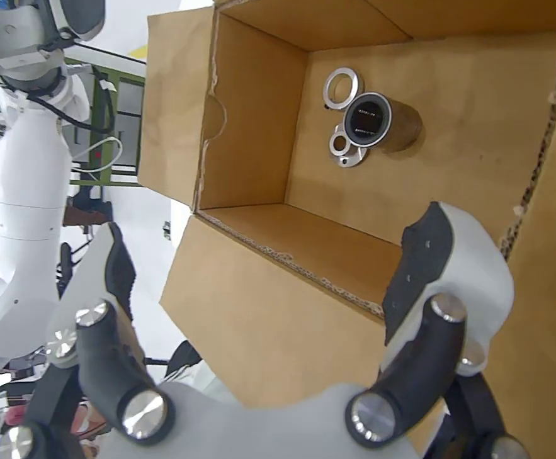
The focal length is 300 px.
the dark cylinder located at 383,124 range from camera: 26.6 cm
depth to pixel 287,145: 42.2 cm
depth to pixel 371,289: 23.7 cm
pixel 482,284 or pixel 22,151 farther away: pixel 22,151
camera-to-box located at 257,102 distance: 36.2 cm
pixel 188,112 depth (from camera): 33.9 cm
